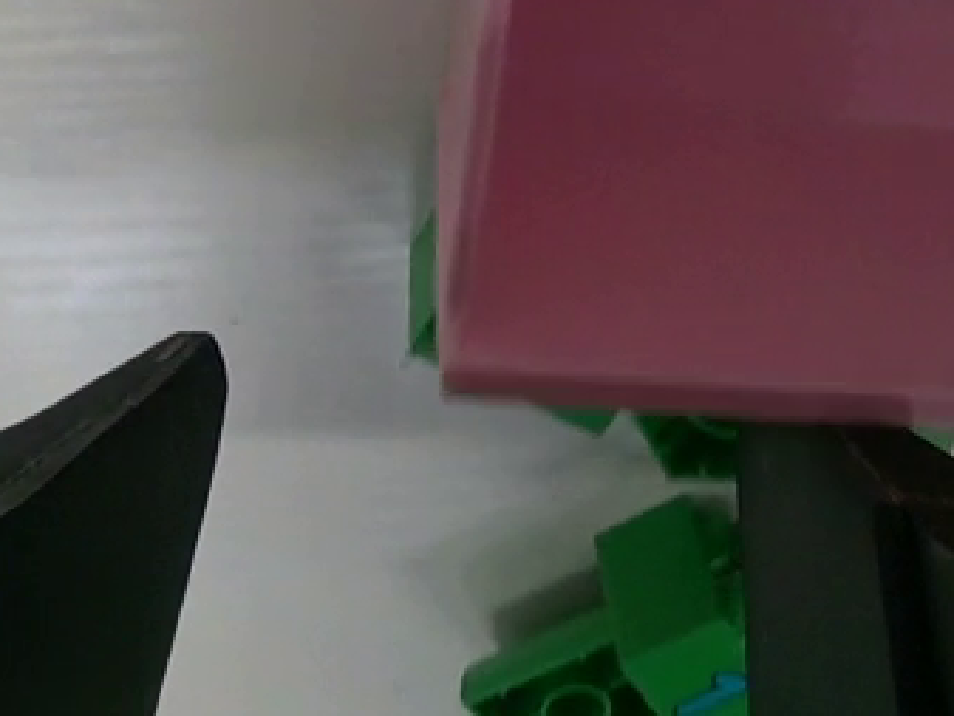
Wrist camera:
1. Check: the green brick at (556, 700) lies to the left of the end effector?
no
